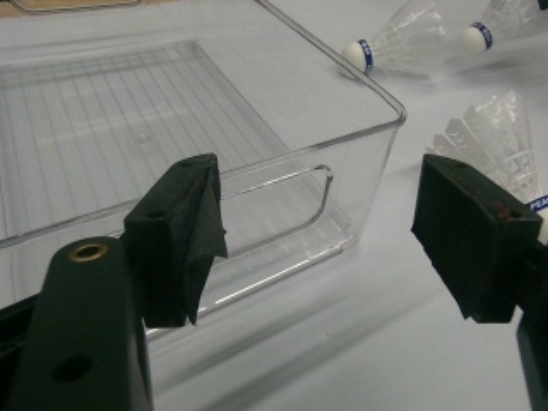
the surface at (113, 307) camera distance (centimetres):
6
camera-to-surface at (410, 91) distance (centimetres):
30
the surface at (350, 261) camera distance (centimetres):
19
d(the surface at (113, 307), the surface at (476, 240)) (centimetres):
7
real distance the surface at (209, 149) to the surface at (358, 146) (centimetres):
13
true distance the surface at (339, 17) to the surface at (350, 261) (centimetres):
32
